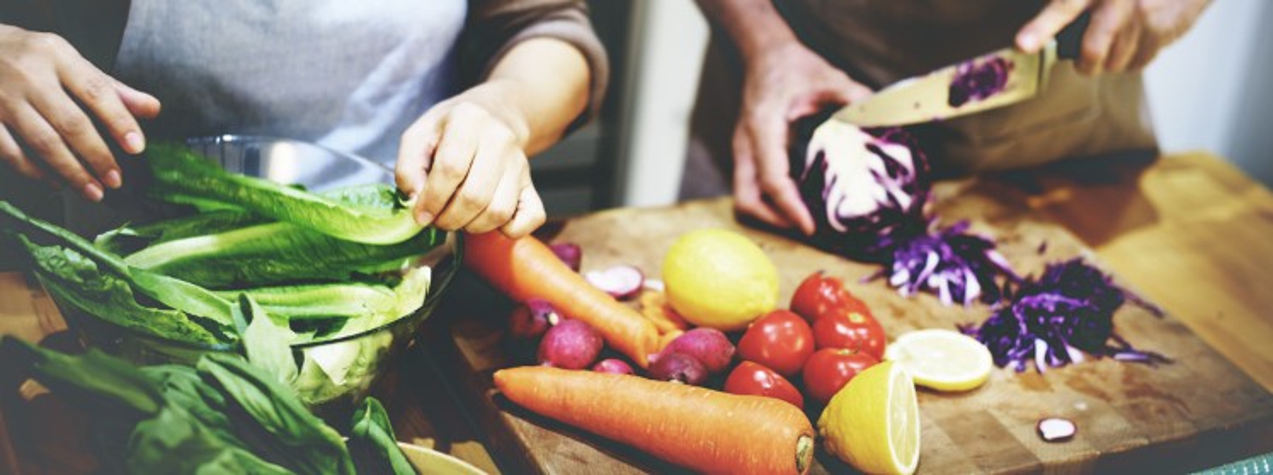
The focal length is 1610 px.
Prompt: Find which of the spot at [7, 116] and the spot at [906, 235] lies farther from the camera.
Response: The spot at [906, 235].

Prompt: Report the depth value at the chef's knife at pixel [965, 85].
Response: 1.3 metres.

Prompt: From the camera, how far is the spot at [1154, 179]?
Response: 1.4 metres.

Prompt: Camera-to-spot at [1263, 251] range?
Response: 1.4 metres.

